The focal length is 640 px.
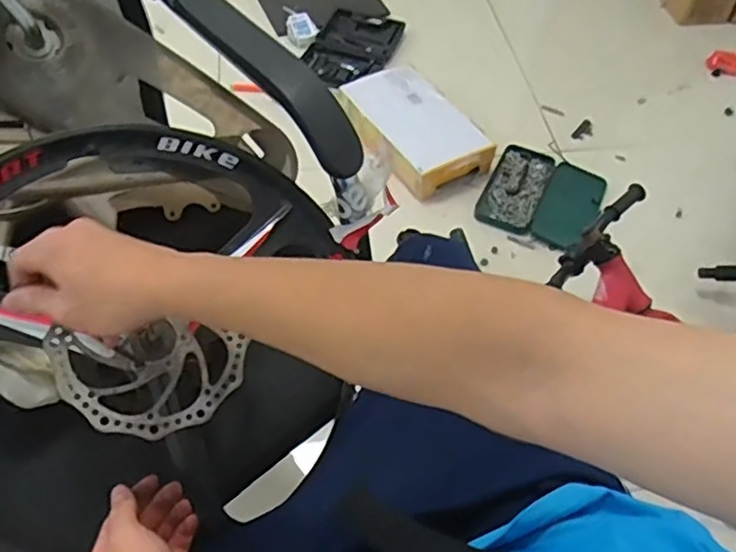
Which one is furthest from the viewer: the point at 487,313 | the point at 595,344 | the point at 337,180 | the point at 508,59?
the point at 508,59

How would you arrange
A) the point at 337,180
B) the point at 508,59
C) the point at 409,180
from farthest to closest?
the point at 508,59
the point at 409,180
the point at 337,180

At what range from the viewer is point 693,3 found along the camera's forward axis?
1.835 m

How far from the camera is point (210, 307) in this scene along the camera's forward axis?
386 mm

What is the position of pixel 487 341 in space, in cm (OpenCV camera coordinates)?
(5.5, 3.0, 29.6)

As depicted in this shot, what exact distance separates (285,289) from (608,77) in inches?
61.15

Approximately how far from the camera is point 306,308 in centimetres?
35.1

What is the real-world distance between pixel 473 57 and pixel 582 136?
1.560 ft

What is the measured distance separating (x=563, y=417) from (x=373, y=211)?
0.409 m

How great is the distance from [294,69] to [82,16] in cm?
23.0

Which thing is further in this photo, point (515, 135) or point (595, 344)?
point (515, 135)

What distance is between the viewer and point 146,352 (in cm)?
52.0

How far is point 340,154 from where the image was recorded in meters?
0.594

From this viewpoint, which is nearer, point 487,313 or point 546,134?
point 487,313

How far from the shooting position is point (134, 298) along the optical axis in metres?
0.398

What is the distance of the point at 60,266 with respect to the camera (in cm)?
40.1

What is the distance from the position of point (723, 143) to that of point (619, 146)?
23.6 centimetres

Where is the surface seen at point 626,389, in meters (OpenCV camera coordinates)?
(0.098, 0.043, 0.245)

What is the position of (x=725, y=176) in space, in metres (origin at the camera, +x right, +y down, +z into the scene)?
(0.830, -0.230, 1.498)

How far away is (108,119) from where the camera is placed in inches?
24.90

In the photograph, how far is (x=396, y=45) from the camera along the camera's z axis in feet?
5.679

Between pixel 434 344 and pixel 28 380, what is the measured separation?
402 millimetres

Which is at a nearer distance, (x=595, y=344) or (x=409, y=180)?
(x=595, y=344)
